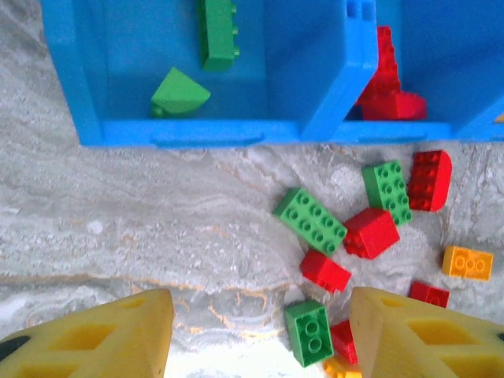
the long green brick seen at [307, 319] physical width: 36 mm.
approx. length of the long green brick seen at [307, 319]: 52 mm.
